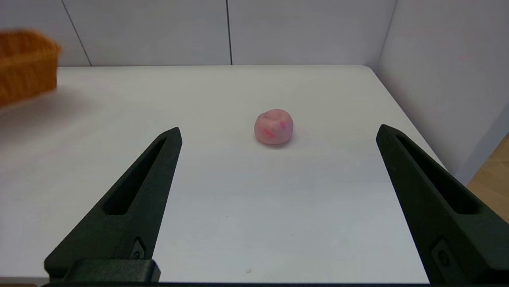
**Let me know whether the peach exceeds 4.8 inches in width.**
No

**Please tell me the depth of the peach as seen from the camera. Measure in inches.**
15.4

